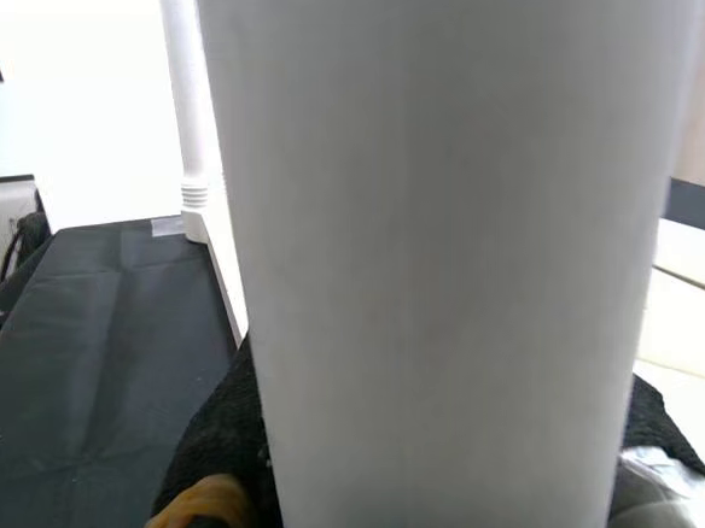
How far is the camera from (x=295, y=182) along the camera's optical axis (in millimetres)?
48

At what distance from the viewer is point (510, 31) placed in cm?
3.9

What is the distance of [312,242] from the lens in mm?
49

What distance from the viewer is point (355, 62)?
42 millimetres

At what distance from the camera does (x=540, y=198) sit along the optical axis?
43 mm

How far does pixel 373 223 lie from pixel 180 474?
0.042 metres

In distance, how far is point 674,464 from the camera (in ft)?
0.192

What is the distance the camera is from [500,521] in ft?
0.181

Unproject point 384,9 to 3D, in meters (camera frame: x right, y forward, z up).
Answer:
(0.003, 0.040, 0.021)

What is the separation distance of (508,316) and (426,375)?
10 mm

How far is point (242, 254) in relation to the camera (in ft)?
0.190

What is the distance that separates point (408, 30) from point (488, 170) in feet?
0.044

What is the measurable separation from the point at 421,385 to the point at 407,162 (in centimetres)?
2.3

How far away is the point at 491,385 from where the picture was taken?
50 millimetres

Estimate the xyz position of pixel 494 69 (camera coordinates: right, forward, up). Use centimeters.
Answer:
(1.2, 4.0, 1.6)

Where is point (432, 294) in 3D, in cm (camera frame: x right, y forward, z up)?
(0.8, 4.7, -0.3)

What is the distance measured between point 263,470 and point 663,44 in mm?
63
